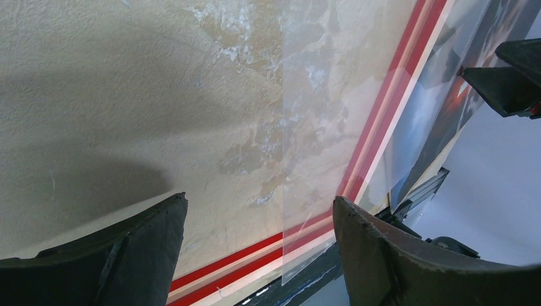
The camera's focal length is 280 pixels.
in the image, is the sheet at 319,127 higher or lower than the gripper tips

Higher.

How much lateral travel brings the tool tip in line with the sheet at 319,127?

Right: 44 mm.

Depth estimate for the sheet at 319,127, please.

220 mm.

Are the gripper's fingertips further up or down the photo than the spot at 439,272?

Up.

